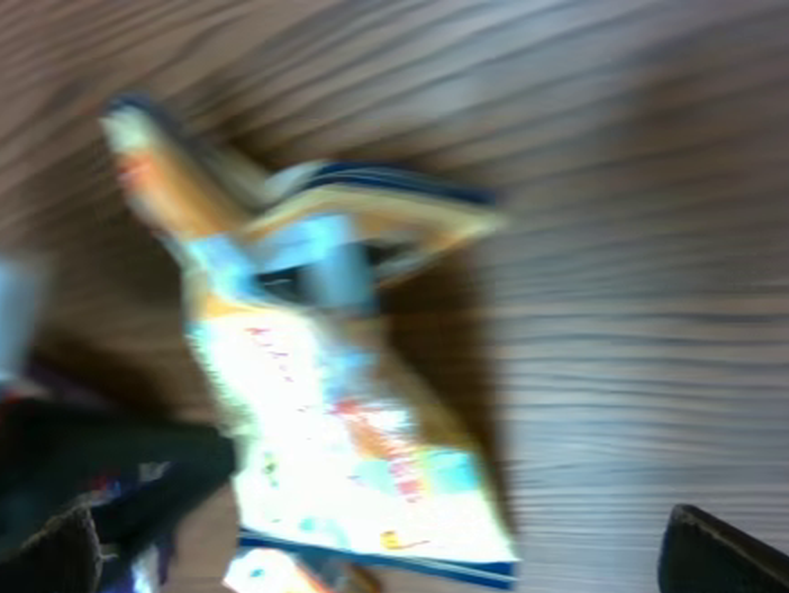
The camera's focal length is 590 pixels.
What's the distance from the claw tips to the packet at (362, 483)? (in centimetres)
Answer:
15 centimeters
